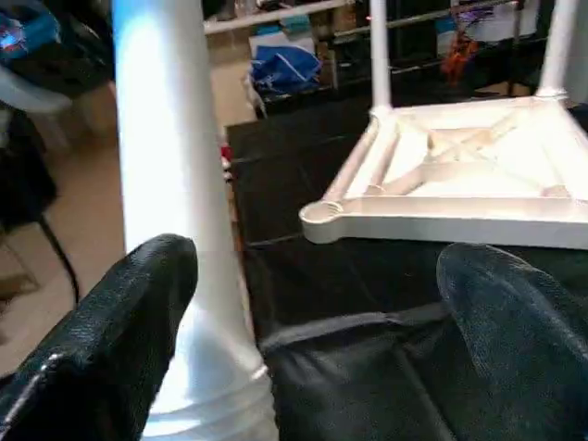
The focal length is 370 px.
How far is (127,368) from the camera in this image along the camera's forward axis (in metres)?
0.06

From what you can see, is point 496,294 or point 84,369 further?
point 496,294

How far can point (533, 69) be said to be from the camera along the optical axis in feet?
5.22

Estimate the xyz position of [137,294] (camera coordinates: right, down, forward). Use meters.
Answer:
(-0.030, 0.014, 0.070)

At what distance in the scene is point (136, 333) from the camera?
0.07 m

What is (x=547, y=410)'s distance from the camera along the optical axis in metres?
0.06

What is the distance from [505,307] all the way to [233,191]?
2.114 feet

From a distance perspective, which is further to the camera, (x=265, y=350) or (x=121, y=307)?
(x=265, y=350)

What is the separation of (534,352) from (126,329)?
0.246ft

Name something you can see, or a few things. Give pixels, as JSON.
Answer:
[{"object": "round corner socket", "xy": [321, 213]}]

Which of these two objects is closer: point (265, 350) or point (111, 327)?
point (111, 327)

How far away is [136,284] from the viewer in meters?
0.07

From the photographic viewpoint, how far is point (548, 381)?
0.211 ft

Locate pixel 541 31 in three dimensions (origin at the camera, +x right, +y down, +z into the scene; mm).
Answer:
(1023, -783, 1515)

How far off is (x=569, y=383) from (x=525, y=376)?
0.41 inches

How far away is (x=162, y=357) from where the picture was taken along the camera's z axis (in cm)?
7.9

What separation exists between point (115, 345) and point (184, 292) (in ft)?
0.10

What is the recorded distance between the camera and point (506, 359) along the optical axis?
0.07 m
